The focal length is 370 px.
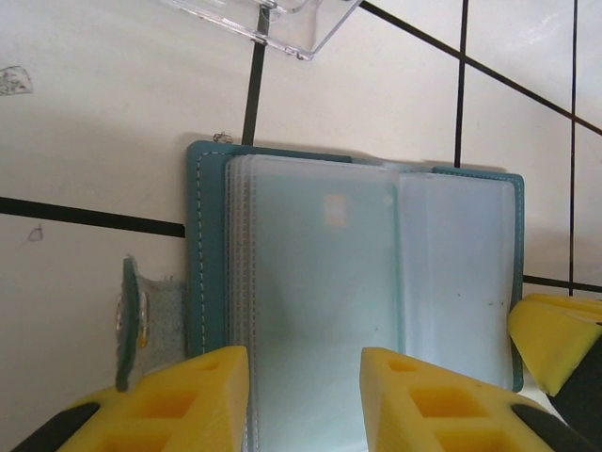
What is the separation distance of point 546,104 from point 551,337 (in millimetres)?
133

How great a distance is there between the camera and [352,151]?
140mm

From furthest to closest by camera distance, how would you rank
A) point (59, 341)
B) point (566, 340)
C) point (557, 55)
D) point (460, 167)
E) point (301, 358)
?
point (557, 55) > point (460, 167) > point (566, 340) > point (301, 358) > point (59, 341)

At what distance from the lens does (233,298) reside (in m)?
0.11

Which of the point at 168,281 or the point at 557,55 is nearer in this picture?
the point at 168,281

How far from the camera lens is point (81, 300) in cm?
9.6

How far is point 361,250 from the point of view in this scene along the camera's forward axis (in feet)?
0.41

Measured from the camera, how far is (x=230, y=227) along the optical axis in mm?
109

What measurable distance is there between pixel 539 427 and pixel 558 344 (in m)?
0.11

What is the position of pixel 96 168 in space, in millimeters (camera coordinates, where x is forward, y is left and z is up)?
(99, 55, 16)

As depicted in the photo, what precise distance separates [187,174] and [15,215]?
0.04m

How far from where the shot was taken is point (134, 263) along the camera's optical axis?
10.1cm

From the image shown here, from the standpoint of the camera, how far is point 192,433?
5.7cm

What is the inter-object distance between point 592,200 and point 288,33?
8.41 inches

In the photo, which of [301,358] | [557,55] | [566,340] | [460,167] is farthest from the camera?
[557,55]

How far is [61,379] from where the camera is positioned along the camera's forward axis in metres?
0.09

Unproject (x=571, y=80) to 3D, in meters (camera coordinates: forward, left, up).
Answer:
(0.222, -0.164, 0.089)

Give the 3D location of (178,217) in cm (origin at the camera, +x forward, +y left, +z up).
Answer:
(10.9, 3.5, 0.3)

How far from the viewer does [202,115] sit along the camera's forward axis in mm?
114

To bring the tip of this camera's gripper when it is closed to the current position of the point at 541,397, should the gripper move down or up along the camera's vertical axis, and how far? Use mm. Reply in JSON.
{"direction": "down", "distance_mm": 53}

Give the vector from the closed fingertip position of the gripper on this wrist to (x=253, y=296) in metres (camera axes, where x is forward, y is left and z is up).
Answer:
(0.015, 0.015, 0.014)

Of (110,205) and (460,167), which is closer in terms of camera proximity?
(110,205)

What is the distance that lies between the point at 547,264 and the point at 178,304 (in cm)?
19.3

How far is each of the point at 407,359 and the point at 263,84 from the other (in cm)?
9.5

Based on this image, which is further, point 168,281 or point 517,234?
point 517,234

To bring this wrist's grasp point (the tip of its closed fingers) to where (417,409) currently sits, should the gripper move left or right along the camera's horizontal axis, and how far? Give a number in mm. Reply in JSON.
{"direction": "right", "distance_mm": 19}

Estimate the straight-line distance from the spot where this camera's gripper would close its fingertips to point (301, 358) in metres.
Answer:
0.02
